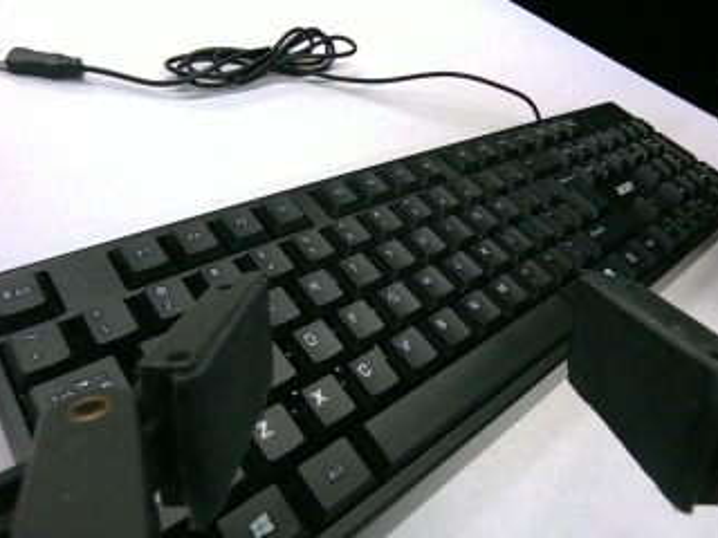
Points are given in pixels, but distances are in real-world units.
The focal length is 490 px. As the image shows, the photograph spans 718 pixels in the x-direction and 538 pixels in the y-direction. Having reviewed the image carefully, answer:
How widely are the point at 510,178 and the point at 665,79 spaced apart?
49.8 centimetres

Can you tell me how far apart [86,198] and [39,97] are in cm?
8.5

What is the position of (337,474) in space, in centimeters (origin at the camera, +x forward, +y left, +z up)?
(13.9, 0.6, -5.8)

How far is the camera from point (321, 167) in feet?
0.89

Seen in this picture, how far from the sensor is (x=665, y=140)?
35.3 cm

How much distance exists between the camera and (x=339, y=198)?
0.711ft

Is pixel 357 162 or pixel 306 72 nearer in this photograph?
pixel 357 162

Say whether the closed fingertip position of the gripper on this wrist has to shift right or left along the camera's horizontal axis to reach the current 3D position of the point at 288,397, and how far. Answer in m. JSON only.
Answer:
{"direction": "left", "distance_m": 0.038}

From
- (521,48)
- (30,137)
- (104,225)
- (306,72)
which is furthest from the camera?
(521,48)

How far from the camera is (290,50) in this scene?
0.34m

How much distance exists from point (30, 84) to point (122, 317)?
18.5cm

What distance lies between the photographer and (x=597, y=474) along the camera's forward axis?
0.578 ft

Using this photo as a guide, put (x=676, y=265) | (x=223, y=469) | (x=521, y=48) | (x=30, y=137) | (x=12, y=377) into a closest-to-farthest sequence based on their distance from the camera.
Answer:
1. (x=223, y=469)
2. (x=12, y=377)
3. (x=30, y=137)
4. (x=676, y=265)
5. (x=521, y=48)

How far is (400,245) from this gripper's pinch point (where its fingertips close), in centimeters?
9.4

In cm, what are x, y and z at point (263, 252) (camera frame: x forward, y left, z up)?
(18.6, 3.6, 0.6)

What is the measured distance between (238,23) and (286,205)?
238mm

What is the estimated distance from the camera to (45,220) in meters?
0.20

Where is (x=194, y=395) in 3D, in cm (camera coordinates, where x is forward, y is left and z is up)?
(6.8, 2.2, -1.7)

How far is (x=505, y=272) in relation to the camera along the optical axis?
21.8cm

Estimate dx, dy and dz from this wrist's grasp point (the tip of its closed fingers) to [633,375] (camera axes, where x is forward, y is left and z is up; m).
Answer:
(-0.038, -0.028, -0.010)

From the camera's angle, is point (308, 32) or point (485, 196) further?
point (308, 32)

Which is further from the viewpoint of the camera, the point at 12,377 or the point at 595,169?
the point at 595,169

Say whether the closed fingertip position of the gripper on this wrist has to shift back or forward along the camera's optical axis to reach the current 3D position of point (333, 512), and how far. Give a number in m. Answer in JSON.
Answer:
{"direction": "forward", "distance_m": 0.020}

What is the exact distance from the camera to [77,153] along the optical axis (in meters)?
0.23

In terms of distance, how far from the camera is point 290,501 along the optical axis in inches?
5.32

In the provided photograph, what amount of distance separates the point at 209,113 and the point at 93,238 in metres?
0.11

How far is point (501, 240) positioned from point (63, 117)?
0.23 m
